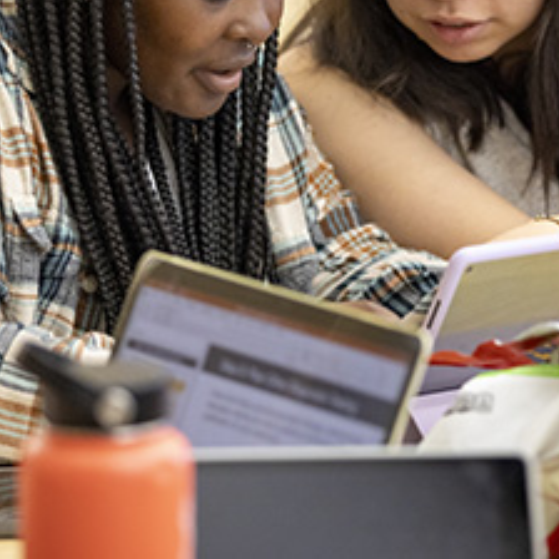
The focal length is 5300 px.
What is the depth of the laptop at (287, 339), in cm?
346.6
